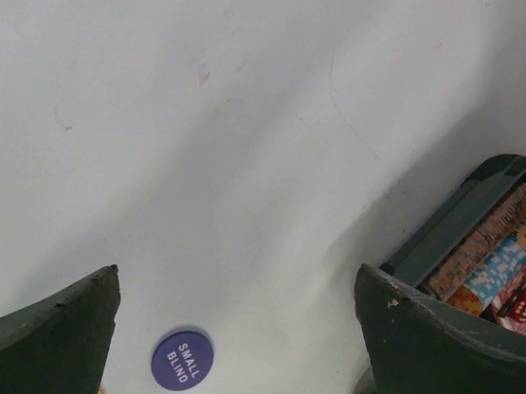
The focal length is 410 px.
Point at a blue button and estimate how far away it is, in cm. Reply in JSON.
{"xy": [182, 360], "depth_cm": 30.5}
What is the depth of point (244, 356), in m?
0.329
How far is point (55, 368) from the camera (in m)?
0.098
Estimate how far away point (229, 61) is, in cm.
27.7
